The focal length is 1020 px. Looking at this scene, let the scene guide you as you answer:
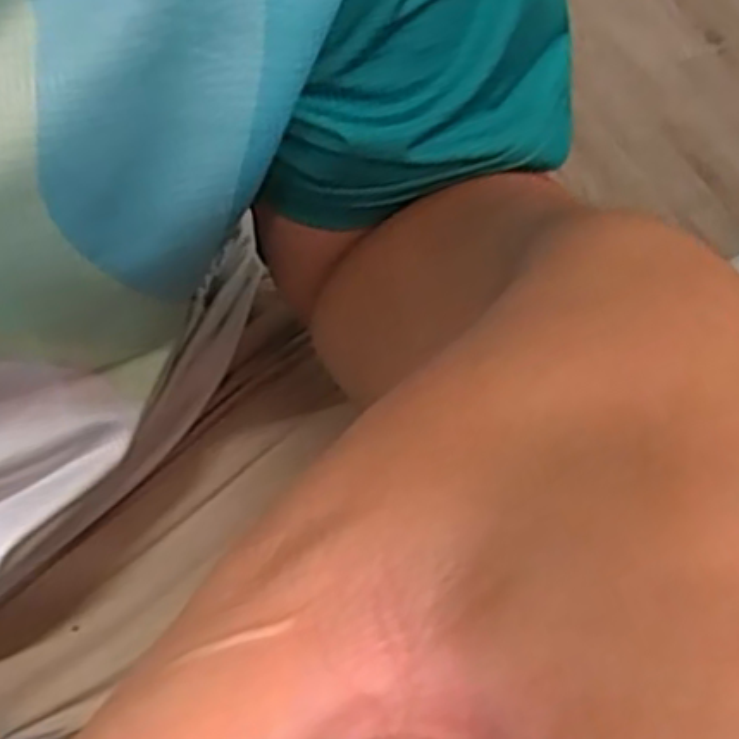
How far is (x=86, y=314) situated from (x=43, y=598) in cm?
14.3

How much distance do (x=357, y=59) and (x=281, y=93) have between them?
0.085 feet

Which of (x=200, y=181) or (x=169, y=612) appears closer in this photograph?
(x=200, y=181)

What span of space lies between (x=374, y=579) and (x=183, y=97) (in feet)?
0.610

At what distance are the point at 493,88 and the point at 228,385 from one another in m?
0.179

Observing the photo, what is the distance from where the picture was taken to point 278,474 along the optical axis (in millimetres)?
420

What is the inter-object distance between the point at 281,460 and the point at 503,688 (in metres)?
0.327

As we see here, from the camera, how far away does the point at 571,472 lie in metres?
0.111

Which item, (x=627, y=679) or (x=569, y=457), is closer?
(x=627, y=679)

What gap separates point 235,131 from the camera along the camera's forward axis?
0.281 m

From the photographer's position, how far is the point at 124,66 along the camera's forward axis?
0.817 feet

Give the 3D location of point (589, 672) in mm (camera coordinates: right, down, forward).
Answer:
(20, 27, 90)

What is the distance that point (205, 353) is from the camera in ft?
1.429

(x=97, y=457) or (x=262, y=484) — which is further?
(x=262, y=484)

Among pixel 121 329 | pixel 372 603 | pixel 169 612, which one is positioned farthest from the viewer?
pixel 169 612

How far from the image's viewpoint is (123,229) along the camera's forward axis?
289 mm

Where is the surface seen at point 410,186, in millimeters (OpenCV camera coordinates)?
(13, -57, 324)

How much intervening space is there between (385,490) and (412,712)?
25 mm

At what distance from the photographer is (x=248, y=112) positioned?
27.8cm

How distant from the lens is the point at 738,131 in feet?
4.458

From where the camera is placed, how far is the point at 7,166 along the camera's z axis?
0.830 ft

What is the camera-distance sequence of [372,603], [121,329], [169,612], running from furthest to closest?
[169,612]
[121,329]
[372,603]

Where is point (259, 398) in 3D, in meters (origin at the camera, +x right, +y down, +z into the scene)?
(-0.046, 0.013, 0.428)
